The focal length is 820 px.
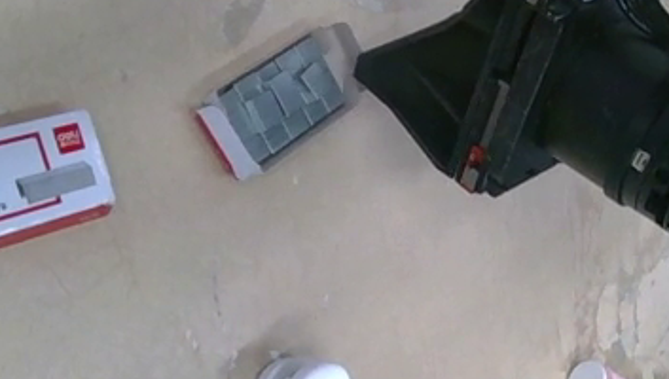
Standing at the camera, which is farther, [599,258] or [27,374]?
[599,258]

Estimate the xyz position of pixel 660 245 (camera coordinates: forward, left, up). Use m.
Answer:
(0.561, -0.228, -0.039)

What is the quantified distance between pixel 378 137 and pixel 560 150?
5.30 inches

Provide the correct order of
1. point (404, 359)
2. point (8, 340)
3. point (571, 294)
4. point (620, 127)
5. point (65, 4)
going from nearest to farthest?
1. point (620, 127)
2. point (8, 340)
3. point (65, 4)
4. point (404, 359)
5. point (571, 294)

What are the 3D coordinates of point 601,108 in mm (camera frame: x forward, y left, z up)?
(278, -91, 27)

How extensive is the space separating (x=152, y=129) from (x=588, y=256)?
11.77 inches

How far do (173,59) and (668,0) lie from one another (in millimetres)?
398

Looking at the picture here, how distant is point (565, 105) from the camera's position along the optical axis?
0.937 feet

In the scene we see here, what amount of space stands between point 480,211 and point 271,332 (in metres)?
0.151

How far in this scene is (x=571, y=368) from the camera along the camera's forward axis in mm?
493

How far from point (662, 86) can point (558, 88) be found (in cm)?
3.4

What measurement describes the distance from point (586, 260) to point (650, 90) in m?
0.258

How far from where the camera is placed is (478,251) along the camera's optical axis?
0.452m

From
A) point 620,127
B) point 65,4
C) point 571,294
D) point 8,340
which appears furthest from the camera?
point 571,294

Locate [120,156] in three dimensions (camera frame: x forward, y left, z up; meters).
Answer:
(0.333, 0.086, 0.013)

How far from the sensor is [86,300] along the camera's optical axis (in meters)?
0.318

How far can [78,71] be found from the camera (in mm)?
327

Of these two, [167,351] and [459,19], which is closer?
[459,19]

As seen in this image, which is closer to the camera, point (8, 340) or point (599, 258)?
point (8, 340)

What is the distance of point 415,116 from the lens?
35.0 centimetres

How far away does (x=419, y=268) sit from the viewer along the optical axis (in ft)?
1.391

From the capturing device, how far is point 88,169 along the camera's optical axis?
30.8 centimetres

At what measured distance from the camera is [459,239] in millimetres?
444
